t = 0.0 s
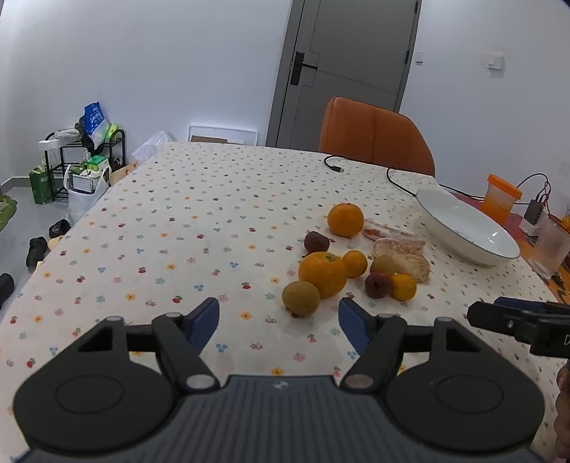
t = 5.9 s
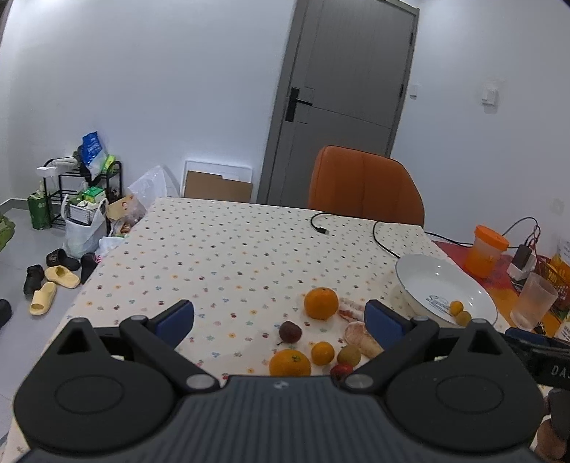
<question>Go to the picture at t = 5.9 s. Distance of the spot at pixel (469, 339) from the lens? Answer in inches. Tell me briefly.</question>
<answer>Roughly 2.8 in.</answer>
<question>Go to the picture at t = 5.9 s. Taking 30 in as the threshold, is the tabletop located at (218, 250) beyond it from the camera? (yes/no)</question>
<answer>no</answer>
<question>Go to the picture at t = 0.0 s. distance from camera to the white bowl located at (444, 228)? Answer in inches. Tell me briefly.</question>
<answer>Somewhere near 12.5 in.</answer>
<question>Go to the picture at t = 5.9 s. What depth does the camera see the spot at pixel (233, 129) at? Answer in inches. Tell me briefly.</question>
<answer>Somewhere near 65.5 in.</answer>
